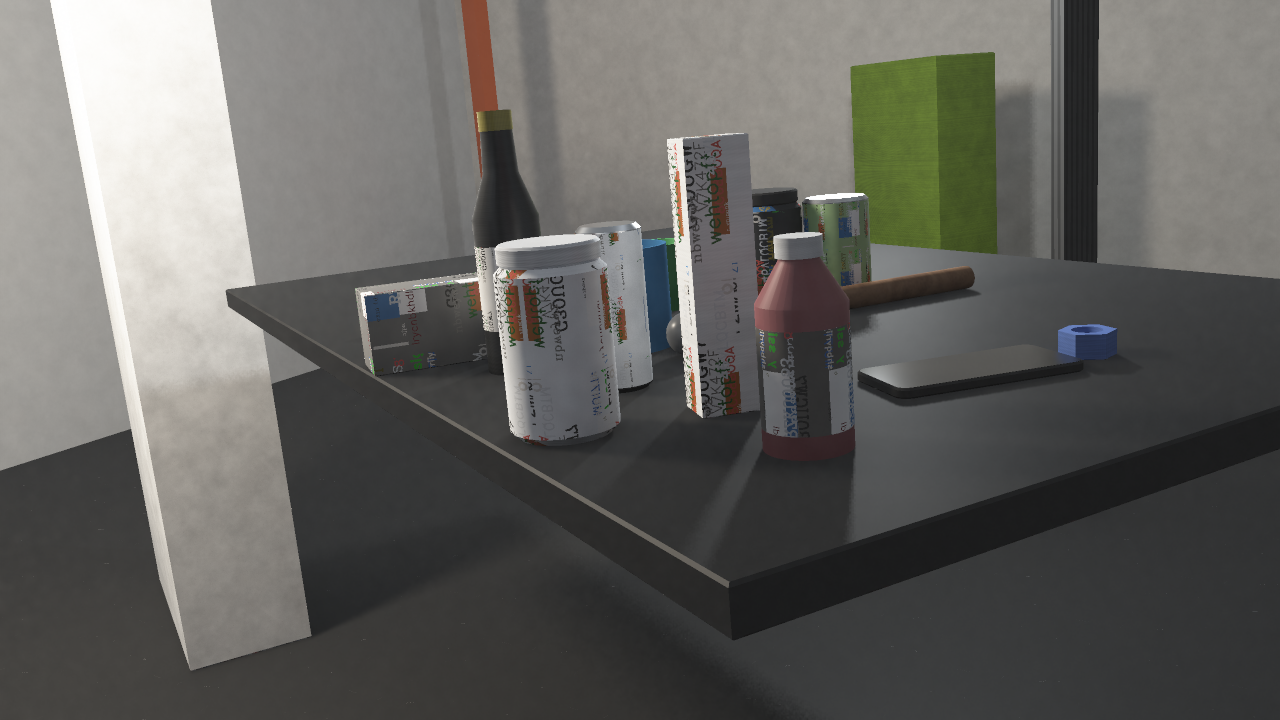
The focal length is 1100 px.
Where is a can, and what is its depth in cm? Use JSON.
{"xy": [842, 234], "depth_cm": 121.7}
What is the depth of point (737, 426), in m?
0.766
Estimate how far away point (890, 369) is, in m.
0.855
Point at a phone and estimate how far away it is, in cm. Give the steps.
Position in the image: (968, 371)
Edges: (871, 386), (1069, 356)
Span in pixels = √((1069 - 871)² + (386 - 356)²) = 200 px
True span ≈ 16.1 cm
Distance from the camera = focal length · true span / span in pixels = 1100 · 16.1 / 200 = 88.5 cm
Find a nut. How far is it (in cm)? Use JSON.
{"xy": [1088, 341], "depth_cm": 86.3}
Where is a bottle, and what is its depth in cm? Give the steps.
Position in the image: (804, 355)
Edges: (798, 233), (809, 460)
Span in pixels = √((809 - 798)² + (460 - 233)²) = 227 px
True span ≈ 13.9 cm
Distance from the camera = focal length · true span / span in pixels = 1100 · 13.9 / 227 = 67.4 cm
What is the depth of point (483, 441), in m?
0.786
